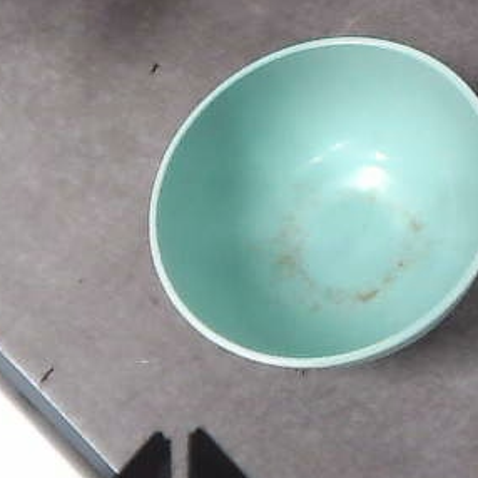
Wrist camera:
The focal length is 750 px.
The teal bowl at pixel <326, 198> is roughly 12 cm across.
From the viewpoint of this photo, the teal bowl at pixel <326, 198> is 31 cm away.
